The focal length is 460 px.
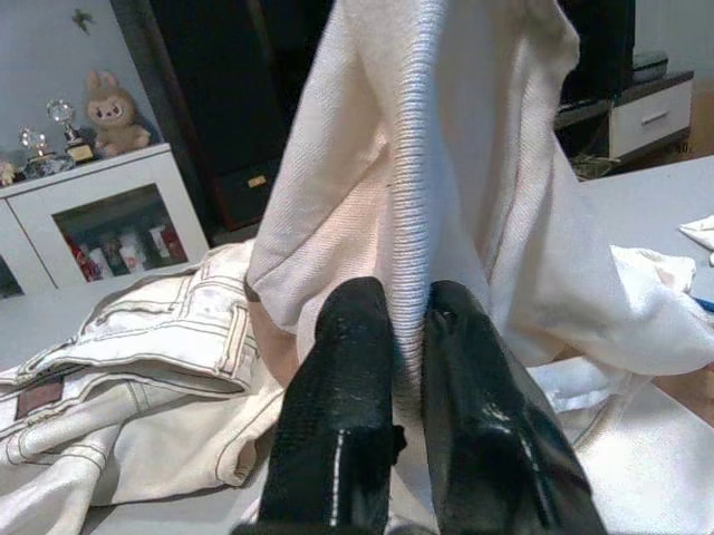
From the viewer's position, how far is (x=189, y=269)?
1.291 ft

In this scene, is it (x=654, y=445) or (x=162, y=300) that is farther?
(x=162, y=300)

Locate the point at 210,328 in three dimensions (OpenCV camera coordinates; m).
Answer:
(-0.106, 0.044, 0.315)

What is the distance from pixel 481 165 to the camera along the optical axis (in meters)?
0.13

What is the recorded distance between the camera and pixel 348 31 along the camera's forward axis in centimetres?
9.0

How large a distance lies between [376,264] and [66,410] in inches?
12.55

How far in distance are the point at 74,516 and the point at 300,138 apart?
29.3 centimetres

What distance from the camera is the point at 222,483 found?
28.5cm

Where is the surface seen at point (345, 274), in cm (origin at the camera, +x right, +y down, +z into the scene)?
(-0.5, 0.3, 13.5)

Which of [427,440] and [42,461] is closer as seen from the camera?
[427,440]

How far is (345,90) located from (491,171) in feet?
0.17

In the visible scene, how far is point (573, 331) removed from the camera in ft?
0.53

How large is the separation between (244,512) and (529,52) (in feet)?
0.93

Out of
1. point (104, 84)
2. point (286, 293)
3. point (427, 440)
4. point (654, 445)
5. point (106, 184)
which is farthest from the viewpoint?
point (104, 84)

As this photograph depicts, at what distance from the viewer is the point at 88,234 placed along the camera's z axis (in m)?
1.11

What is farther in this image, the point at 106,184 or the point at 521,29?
the point at 106,184

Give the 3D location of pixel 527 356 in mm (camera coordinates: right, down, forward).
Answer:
(61, 33, 163)

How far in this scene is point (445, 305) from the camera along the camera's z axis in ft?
0.25

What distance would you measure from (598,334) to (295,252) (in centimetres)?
11.2

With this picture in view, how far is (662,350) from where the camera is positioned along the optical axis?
168 millimetres

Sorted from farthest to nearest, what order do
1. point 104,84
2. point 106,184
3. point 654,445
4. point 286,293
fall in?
point 104,84 > point 106,184 > point 654,445 > point 286,293

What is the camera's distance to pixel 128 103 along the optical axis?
1275mm
